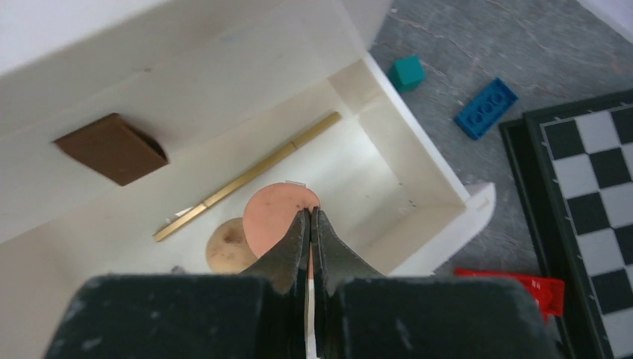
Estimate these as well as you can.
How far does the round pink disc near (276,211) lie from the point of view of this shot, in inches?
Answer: 6.0 inches
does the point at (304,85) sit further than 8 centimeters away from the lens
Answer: yes
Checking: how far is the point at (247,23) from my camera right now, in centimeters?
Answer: 9.2 centimeters
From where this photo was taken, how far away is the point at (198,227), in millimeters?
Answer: 223 millimeters
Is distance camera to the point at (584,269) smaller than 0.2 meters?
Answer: no
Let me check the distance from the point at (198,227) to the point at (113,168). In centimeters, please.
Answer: 11.4 centimeters
